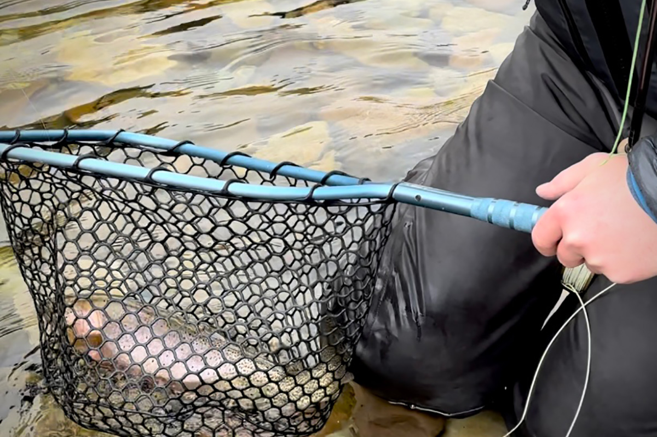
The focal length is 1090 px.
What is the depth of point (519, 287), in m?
1.421
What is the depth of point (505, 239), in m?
1.410
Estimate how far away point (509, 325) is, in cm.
143.6
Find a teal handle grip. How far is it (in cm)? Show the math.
Pixel: (507, 213)
Opposite edges: (470, 208), (540, 217)
Size in the image = √((540 − 470)² + (217 − 208)²) = 71 px
True size ≈ 7.4 cm
Distance = focal length × true size / size in the image = 1090 × 7.4 / 71 = 113.6 cm
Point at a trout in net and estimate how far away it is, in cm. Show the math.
Pixel: (191, 363)
Opposite edges: (67, 335), (335, 391)
Size in the image = √((335 − 67)² + (391 − 335)²) = 274 px
True size ≈ 35.7 cm
Distance = focal length × true size / size in the image = 1090 × 35.7 / 274 = 142.0 cm
